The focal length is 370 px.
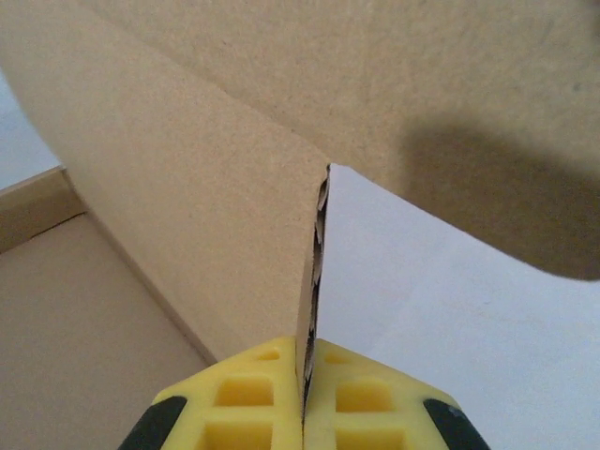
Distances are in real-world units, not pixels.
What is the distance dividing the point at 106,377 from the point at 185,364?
52mm

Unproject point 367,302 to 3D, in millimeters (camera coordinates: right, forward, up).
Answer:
(54, 284, -60)

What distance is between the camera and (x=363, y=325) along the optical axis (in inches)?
10.71

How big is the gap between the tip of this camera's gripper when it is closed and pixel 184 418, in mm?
41

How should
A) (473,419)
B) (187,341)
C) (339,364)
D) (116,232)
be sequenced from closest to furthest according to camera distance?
(339,364) → (473,419) → (187,341) → (116,232)

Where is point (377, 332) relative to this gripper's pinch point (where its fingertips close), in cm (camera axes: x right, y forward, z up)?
(5.7, 17.5, -4.5)

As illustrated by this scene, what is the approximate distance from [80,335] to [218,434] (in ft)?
0.840

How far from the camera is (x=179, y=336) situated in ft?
0.872

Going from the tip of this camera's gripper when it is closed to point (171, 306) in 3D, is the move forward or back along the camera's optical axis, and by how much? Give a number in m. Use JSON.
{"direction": "forward", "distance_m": 0.172}

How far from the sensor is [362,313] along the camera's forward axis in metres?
0.278

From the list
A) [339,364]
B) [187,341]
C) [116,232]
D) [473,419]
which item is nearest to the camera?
[339,364]

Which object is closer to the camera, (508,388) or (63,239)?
(508,388)

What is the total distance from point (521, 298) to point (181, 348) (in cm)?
26.1

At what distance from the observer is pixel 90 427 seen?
0.738 ft

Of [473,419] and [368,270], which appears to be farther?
[368,270]

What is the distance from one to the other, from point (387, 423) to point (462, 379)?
22.6cm

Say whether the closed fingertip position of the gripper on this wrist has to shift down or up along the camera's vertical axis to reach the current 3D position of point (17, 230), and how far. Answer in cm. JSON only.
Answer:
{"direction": "up", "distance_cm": 2.9}

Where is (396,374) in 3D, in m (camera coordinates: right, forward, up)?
(0.019, 0.072, -0.029)

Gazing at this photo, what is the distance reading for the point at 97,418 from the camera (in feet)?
0.748

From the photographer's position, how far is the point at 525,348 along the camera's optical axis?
26.1 cm

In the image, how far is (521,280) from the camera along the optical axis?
0.296m

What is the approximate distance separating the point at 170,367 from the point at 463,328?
0.695 ft

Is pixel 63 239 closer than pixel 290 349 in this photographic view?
No

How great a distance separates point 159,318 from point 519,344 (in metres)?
0.264

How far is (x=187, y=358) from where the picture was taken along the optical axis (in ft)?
0.835

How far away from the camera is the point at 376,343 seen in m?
0.263

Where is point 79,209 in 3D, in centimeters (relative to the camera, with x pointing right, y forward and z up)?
(-20.0, 33.4, 1.4)
